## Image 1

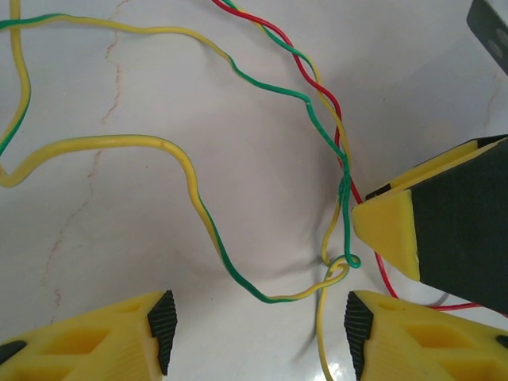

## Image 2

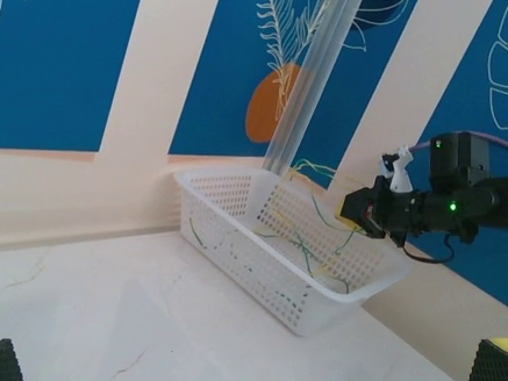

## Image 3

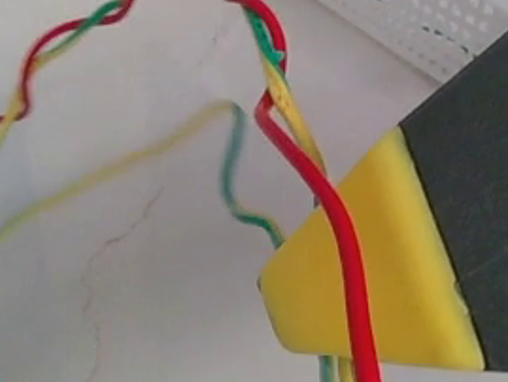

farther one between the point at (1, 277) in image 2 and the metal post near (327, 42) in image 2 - The metal post near (327, 42) in image 2.
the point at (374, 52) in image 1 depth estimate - 22.0 cm.
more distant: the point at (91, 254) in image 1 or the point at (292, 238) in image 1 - The point at (292, 238) in image 1.
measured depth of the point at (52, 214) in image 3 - 40.1 cm.
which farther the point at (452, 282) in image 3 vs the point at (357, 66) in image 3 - The point at (357, 66) in image 3.
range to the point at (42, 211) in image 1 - 13.0 cm.
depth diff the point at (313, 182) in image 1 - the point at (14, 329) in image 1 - 5.9 cm.
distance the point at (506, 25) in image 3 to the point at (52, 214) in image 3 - 26.9 cm.
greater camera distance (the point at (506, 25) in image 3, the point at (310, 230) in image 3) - The point at (506, 25) in image 3.
